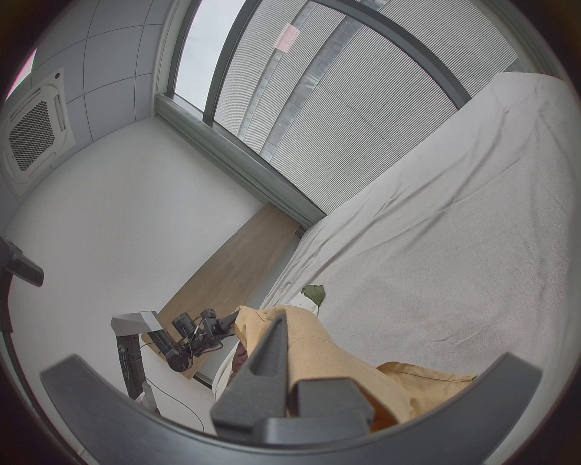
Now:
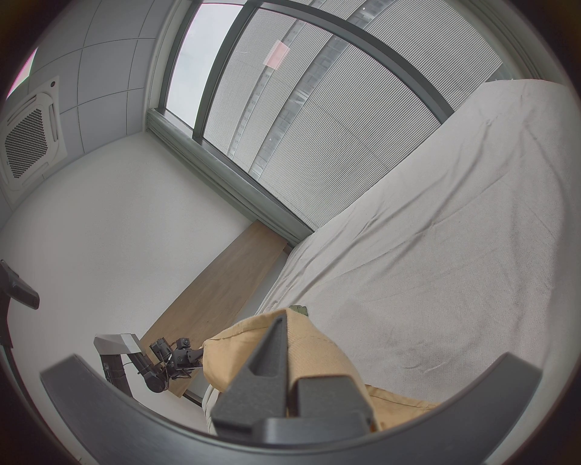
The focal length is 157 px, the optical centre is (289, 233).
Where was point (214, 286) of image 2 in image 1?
[226, 268]
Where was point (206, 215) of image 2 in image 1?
[218, 197]
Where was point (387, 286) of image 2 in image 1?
[411, 261]
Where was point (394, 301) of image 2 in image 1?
[419, 276]
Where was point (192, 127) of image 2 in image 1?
[202, 110]
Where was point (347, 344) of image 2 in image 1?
[370, 320]
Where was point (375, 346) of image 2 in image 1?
[402, 320]
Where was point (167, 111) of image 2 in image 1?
[176, 95]
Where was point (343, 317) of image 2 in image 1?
[365, 293]
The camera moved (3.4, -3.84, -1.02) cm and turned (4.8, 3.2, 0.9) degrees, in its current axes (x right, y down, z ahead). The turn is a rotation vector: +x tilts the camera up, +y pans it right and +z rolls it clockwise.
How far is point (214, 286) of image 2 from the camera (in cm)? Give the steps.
In image 1: (226, 268)
Lens distortion: too large to triangulate
Depth by eye ≈ 101.7 cm
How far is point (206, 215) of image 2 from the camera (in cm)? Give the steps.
In image 1: (218, 197)
Lens distortion: too large to triangulate
Depth by eye ≈ 135.8 cm
